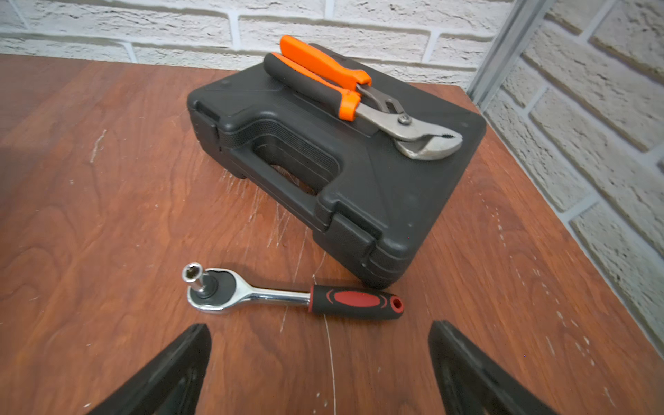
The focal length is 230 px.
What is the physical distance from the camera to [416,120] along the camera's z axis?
0.600ft

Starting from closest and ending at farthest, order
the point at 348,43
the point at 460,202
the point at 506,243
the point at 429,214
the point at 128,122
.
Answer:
the point at 429,214
the point at 506,243
the point at 460,202
the point at 128,122
the point at 348,43

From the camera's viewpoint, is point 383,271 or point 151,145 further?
point 151,145

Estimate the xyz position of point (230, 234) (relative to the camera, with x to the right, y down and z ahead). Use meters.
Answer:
(-0.075, 0.022, 0.190)

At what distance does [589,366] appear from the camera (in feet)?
0.525

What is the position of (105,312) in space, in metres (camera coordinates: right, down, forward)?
(-0.143, 0.066, 0.153)

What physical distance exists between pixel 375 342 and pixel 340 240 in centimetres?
6.7

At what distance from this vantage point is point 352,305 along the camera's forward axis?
14.8 centimetres

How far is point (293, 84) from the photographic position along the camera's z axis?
20.6cm

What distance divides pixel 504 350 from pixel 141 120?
0.395 metres

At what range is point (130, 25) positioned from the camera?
324mm

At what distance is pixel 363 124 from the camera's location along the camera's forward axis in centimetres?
18.9

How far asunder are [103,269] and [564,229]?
1.326 feet

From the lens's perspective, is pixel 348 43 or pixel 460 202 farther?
pixel 348 43

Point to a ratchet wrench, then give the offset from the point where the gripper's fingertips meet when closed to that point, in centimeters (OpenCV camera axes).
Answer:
[273,297], offset (-3.3, 0.7, 6.0)

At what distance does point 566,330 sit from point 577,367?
0.074ft

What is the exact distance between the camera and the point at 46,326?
0.147m

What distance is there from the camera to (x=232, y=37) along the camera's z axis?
13.42 inches
